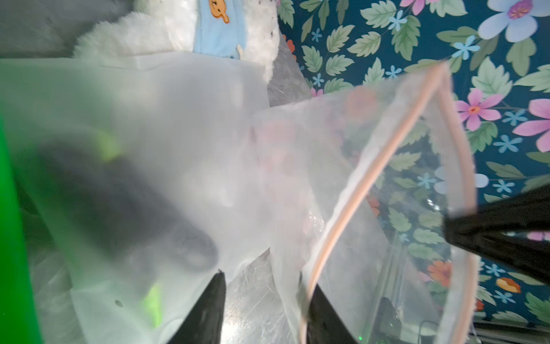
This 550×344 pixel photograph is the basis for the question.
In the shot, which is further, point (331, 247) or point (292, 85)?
point (292, 85)

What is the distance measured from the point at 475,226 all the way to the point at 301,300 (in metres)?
0.109

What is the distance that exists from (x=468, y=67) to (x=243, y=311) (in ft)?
1.862

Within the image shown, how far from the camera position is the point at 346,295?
14.08 inches

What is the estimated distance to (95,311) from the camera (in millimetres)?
151

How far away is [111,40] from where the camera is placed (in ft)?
0.539

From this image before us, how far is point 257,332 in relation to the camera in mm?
238

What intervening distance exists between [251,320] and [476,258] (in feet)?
0.741

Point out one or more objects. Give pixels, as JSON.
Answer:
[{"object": "zipper", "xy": [371, 178]}]

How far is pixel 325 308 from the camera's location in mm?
69

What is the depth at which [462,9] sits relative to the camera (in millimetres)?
352

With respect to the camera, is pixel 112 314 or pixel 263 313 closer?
pixel 112 314

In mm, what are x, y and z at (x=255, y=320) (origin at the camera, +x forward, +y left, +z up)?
(241, 13, -173)

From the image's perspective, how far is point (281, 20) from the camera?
562mm

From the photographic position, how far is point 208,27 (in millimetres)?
240

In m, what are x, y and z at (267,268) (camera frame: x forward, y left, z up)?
(0.274, -0.003, -0.127)

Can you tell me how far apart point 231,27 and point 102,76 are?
17.2 cm

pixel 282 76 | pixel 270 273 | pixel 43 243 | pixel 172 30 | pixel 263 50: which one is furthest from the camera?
pixel 282 76
